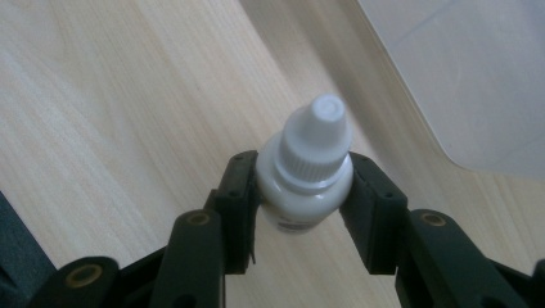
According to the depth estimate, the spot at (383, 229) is 74 millimetres from the camera.
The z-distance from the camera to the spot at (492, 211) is 166 millimetres.
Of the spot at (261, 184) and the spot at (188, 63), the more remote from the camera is the spot at (188, 63).
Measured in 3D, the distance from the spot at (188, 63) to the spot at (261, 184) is 92 millimetres.
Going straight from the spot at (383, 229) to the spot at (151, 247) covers 124 millimetres.
